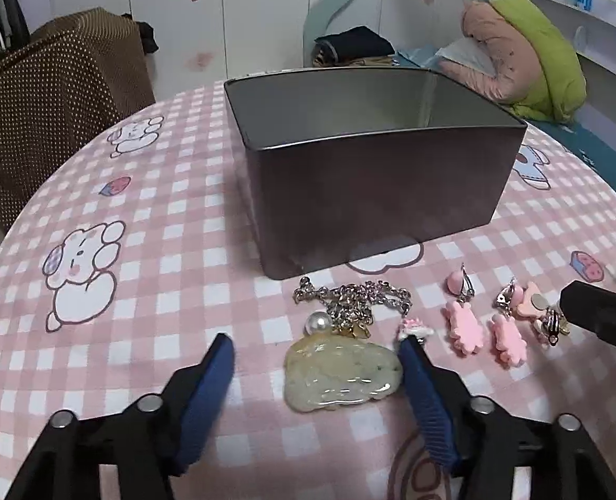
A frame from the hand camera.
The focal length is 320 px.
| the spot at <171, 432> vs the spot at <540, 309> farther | the spot at <540, 309> |
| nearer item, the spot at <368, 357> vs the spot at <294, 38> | the spot at <368, 357> |
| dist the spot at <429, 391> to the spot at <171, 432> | 2.8 in |
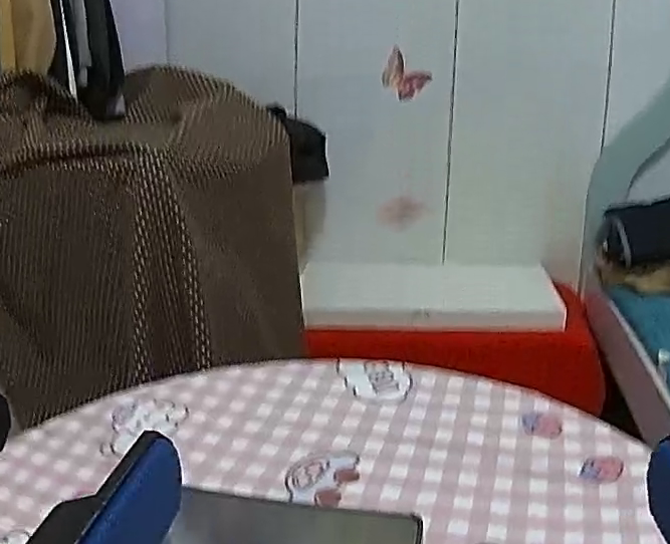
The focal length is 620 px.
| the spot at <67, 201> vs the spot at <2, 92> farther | the spot at <2, 92> |
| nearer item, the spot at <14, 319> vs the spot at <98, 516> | the spot at <98, 516> |
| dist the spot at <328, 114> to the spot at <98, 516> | 59.6 in |
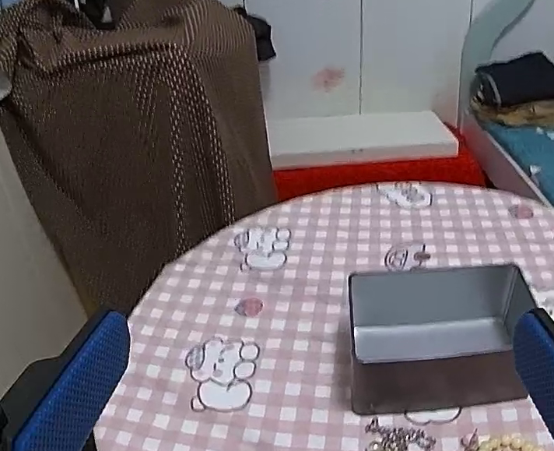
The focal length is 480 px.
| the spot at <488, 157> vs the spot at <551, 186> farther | the spot at <488, 157> |
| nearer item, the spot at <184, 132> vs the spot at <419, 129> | the spot at <184, 132> |
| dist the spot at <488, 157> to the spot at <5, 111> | 54.4 in |
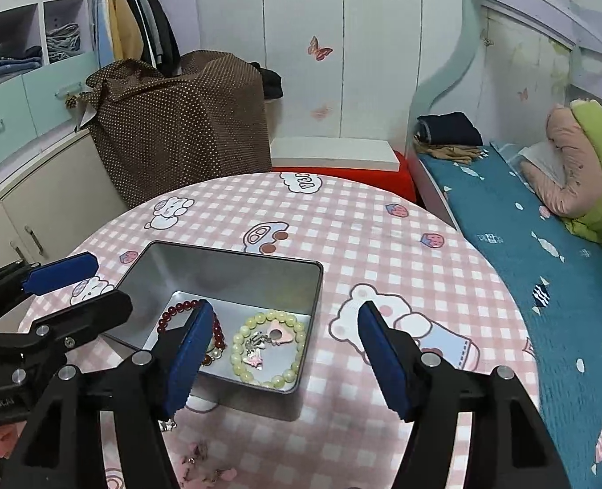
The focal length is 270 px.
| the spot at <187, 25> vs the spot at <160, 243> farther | the spot at <187, 25> |
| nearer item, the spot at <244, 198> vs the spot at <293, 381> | the spot at <293, 381> |
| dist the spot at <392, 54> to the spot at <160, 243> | 55.3 in |
